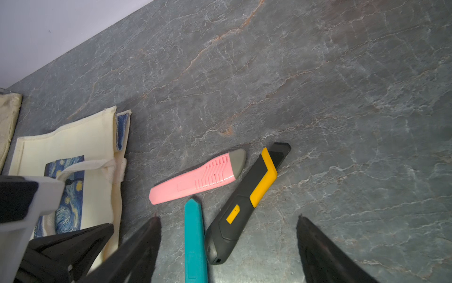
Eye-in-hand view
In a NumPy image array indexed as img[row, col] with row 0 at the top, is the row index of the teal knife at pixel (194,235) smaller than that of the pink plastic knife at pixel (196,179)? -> No
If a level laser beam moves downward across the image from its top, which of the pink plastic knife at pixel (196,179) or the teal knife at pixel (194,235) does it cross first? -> The pink plastic knife
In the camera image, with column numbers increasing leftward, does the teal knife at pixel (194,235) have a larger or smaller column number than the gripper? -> Larger
